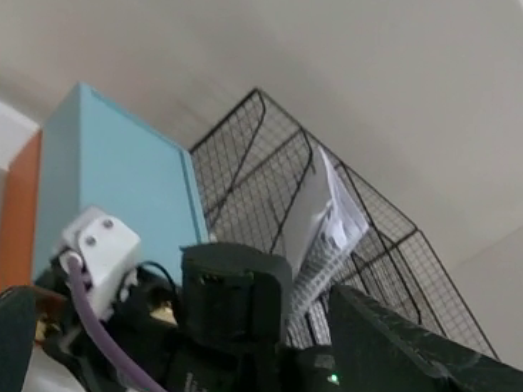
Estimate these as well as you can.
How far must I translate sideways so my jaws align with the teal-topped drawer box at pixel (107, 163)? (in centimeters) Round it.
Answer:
8 cm left.
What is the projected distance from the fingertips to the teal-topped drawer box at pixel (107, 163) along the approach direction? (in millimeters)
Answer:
302 mm.
